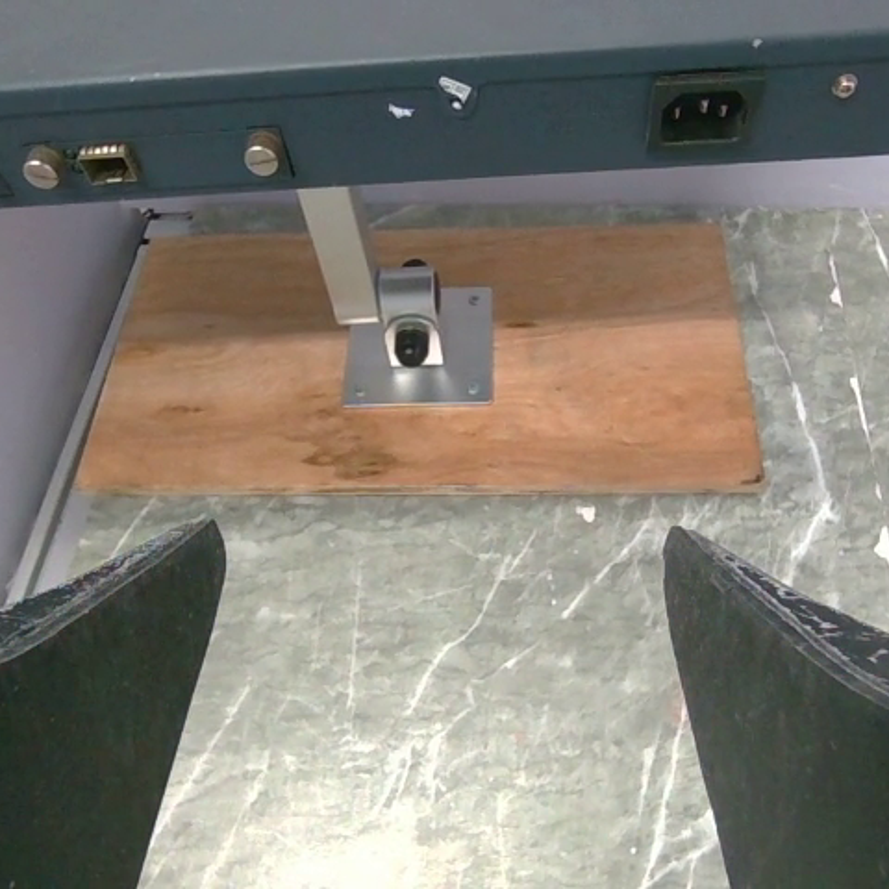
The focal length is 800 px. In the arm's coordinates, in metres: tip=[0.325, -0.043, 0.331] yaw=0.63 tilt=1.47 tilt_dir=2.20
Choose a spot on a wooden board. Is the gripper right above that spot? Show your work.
Wooden board: at (619, 417)
Where the gripper would land: (482, 816)
Offset right in the picture ≈ 0.089 m
Offset up in the picture ≈ 0.234 m
Picture right, in the arm's axes = (cos(yaw), sin(yaw)) = (cos(0.63), sin(0.63)) = (0.808, 0.589)
Picture up, in the arm's axes = (-sin(yaw), cos(yaw)) = (-0.589, 0.808)
Move = offset right × picture right + offset up × picture up = 0.089 × (0.808, 0.589) + 0.234 × (-0.589, 0.808) = (-0.066, 0.241) m
Target = tip + move = (0.325, -0.043) + (-0.066, 0.241) = (0.259, 0.198) m
Length of the move = √((-0.066)² + 0.241²) = 0.250 m
Lined up (within 0.02 m)? 0.250 ≥ 0.02, so no
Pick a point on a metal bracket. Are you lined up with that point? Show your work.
Metal bracket: at (423, 343)
Where the gripper would land: (482, 816)
Offset right in the picture ≈ -0.036 m
Offset up in the picture ≈ 0.266 m
Picture right, in the arm's axes = (cos(yaw), sin(yaw)) = (cos(0.63), sin(0.63)) = (0.808, 0.589)
Picture up, in the arm's axes = (-sin(yaw), cos(yaw)) = (-0.589, 0.808)
Move = offset right × picture right + offset up × picture up = -0.036 × (0.808, 0.589) + 0.266 × (-0.589, 0.808) = (-0.186, 0.194) m
Target = tip + move = (0.325, -0.043) + (-0.186, 0.194) = (0.139, 0.151) m
Length of the move = √((-0.186)² + 0.194²) = 0.269 m
Lined up (within 0.02 m)? 0.269 ≥ 0.02, so no
